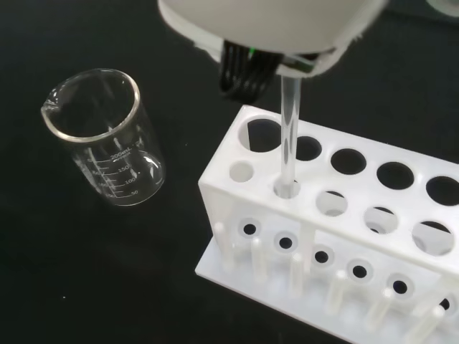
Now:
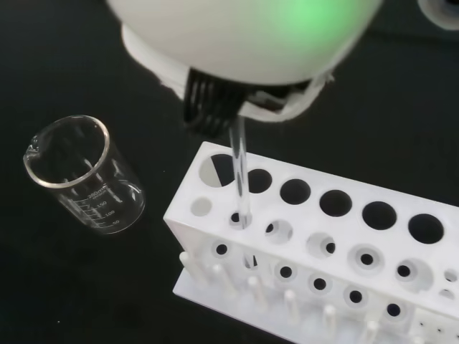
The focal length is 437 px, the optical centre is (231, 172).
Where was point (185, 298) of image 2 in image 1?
[208, 279]
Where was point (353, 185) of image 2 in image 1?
[414, 158]
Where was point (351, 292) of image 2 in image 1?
[395, 282]
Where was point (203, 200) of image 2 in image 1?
[243, 165]
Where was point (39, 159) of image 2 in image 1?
[58, 111]
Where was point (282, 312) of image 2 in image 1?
[318, 299]
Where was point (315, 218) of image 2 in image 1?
[372, 190]
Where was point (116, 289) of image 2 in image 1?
[131, 265]
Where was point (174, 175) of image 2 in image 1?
[198, 150]
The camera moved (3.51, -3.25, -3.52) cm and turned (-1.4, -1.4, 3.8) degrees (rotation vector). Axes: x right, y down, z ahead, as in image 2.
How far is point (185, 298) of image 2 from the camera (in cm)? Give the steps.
Same point in image 1: (208, 279)
Lens distortion: small
Without the rotation = (208, 279) rotated by (1.4, 1.4, -3.8) degrees = (226, 269)
Disparity in x = 226 − 185 = 41 px
Pixels from centre = 226 − 231 = -5 px
Depth = (focal length × move right − pixels from centre × move ahead) ÷ disparity = (437 × 3.51 − (-5) × (-3.52)) ÷ 41 = (1533.87 − 17.6) ÷ 41 = 1516.27 ÷ 41 = 37.0 cm
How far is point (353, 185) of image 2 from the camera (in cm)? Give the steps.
Same point in image 1: (414, 158)
Lens distortion: small
Without the rotation = (414, 158) rotated by (1.4, 1.4, -3.8) degrees = (425, 134)
Disparity in x = 425 − 353 = 72 px
Pixels from centre = 425 − 231 = 194 px
Depth = (focal length × move right − pixels from centre × move ahead) ÷ disparity = (437 × 3.51 − 194 × (-3.52)) ÷ 72 = (1533.87 − (-682.88)) ÷ 72 = 2216.75 ÷ 72 = 30.8 cm
